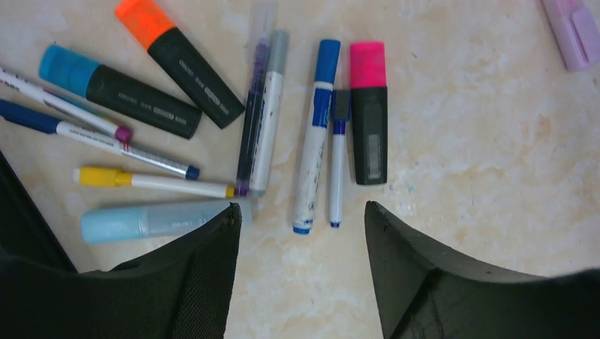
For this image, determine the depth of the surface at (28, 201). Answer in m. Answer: 0.22 m
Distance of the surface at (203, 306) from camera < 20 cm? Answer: Yep
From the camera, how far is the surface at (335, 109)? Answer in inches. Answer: 9 in
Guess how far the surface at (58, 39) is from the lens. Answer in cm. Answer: 21 cm
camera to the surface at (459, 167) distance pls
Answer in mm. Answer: 248 mm
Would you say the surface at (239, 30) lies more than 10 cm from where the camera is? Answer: Yep
